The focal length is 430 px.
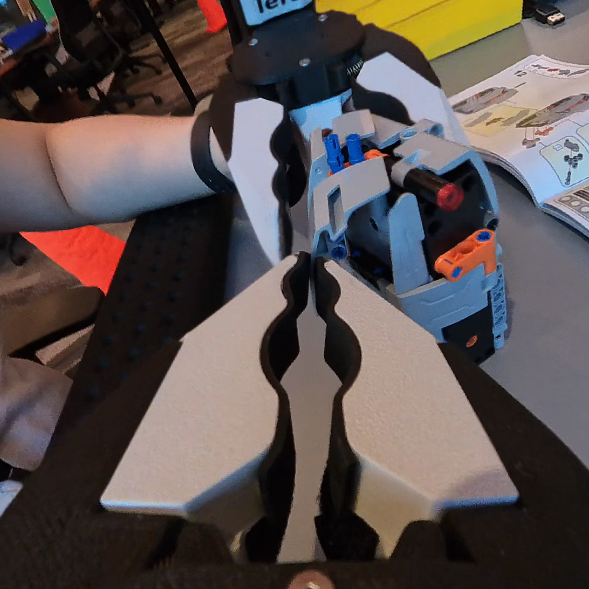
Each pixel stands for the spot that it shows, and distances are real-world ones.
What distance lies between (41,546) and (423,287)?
0.119 metres

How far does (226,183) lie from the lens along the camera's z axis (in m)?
0.349

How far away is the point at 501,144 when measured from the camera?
0.288 m

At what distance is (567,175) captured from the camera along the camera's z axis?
0.837 ft

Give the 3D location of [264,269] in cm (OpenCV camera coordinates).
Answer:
(-2.0, -1.9, 32.7)

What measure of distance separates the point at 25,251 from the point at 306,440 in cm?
268.3

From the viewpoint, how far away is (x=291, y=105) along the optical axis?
0.750 ft

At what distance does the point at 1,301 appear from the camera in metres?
2.130

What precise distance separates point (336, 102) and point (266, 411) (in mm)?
197

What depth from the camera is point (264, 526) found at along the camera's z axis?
0.635ft

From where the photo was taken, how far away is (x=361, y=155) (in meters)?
0.148

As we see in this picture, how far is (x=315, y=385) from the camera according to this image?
236 millimetres

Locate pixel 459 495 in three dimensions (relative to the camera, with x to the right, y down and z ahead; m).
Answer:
(0.025, 0.030, 0.064)

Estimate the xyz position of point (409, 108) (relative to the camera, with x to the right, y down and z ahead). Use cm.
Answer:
(5.1, -8.1, 18.7)

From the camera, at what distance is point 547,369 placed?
19.1 cm
